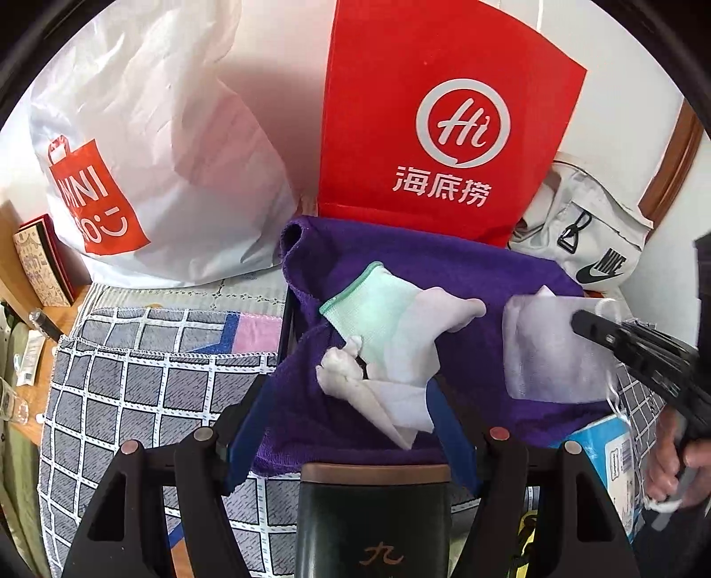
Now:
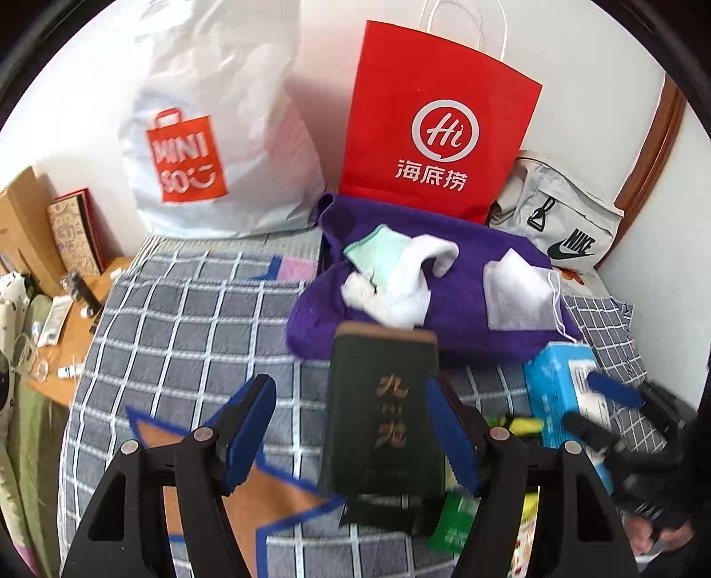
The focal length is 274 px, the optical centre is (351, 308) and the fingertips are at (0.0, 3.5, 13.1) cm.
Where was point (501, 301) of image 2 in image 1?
[529, 358]
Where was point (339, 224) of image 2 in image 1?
[315, 264]
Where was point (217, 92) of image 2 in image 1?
[100, 103]
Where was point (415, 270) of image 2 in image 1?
[423, 344]
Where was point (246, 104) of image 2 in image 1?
[141, 111]
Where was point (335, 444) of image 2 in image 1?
out of view
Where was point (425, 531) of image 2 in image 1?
out of view
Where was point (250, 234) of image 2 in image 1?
[197, 284]
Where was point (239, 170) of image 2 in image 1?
[155, 209]
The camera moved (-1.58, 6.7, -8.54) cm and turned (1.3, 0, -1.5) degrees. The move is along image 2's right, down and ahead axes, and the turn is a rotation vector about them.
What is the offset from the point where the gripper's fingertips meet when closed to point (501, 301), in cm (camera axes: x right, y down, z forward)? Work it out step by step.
In image 1: (529, 358)
Lens distortion: too large to triangulate
Estimated depth ≈ 29.8 cm
Right of the camera ≈ 18.4 cm
Down from the camera ≈ -0.9 cm
Offset = (right, down, depth) - fingertips = (18.4, -0.9, 29.8) - (0.0, 3.5, 13.1) = (18.4, -4.4, 16.7) cm
Is that point where the fingertips would close? no
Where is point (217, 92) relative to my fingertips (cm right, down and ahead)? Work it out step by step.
In image 1: (100, 103)
Lens distortion: too large to triangulate
Estimated depth ≈ 14.8 cm
Right of the camera ≈ -10.8 cm
Down from the camera ≈ -17.4 cm
Offset = (right, down, depth) - fingertips = (-10.8, -17.4, 14.8) - (0.0, 3.5, 13.1) = (-10.8, -20.9, 1.7) cm
Is that point where the fingertips would close? no
